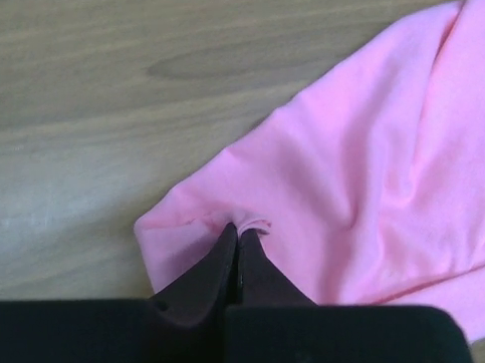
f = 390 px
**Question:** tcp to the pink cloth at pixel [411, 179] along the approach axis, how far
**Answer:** 3.2 cm

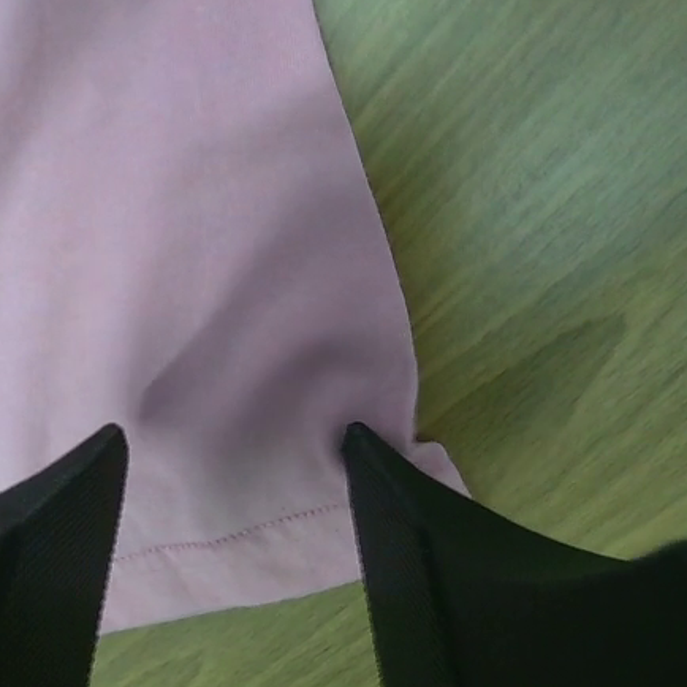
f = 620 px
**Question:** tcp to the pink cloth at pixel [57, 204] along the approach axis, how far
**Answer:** 3.7 cm

